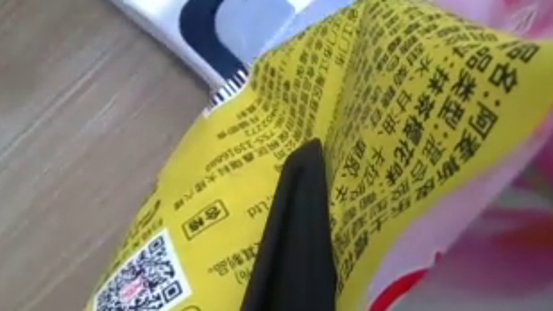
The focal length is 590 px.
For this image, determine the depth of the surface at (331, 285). 8.1 centimeters
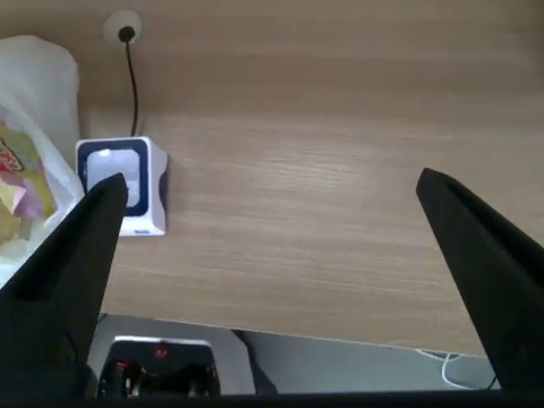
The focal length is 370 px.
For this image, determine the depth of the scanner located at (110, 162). 41.7 centimeters
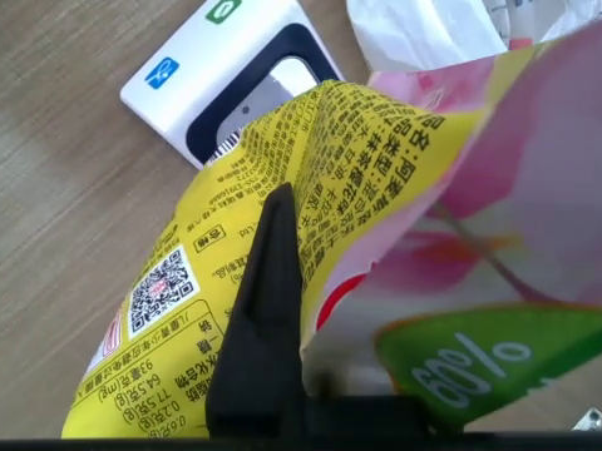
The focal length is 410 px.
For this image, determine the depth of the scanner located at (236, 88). 19.5 centimeters
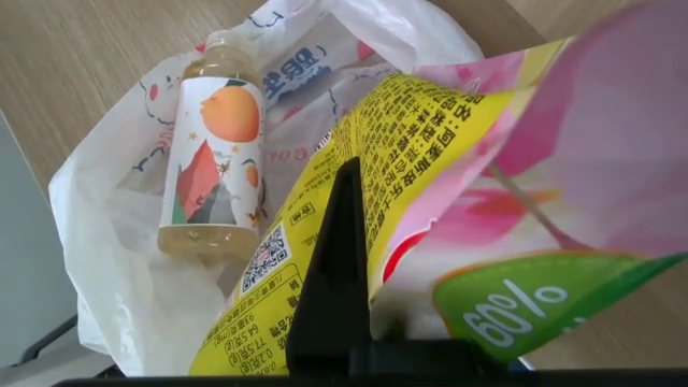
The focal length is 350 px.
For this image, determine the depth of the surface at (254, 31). 30.2 centimeters
